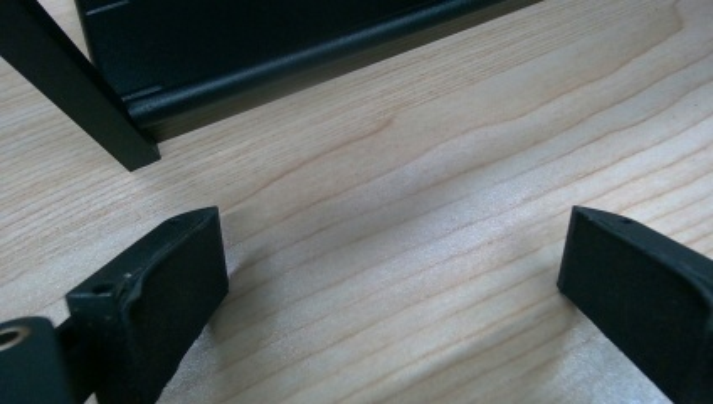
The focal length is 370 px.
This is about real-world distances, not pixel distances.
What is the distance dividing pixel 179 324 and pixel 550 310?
95 millimetres

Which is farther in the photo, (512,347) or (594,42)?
(594,42)

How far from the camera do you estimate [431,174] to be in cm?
12.3

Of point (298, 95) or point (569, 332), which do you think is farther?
point (298, 95)

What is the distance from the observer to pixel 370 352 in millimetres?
97

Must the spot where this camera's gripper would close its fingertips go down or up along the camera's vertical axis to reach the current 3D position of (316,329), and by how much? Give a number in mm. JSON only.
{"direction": "down", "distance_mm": 28}

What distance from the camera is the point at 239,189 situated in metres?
0.122

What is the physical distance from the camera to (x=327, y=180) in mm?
122

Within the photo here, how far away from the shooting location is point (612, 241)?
0.072 m

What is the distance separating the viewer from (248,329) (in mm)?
99

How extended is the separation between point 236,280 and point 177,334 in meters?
0.035

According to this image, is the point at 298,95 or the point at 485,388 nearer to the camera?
the point at 485,388

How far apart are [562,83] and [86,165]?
180mm

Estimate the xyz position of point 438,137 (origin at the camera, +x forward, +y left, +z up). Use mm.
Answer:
(131, -29, 23)

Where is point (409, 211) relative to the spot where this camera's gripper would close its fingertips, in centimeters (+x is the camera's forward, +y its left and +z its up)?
(0.3, -0.7, 0.5)

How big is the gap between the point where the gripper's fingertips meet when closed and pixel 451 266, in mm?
22

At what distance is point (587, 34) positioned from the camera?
0.156 metres

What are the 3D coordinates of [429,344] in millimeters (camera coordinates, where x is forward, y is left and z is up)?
(97, -19, -38)

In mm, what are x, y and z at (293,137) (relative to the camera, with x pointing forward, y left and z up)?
(132, 23, 24)

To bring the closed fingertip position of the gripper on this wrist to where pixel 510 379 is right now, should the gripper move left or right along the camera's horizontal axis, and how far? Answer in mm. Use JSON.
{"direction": "right", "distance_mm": 30}

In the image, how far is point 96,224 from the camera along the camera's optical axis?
11.5 cm

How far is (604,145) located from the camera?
128 mm

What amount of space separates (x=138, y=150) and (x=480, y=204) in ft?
0.368

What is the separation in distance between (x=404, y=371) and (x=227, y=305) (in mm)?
49
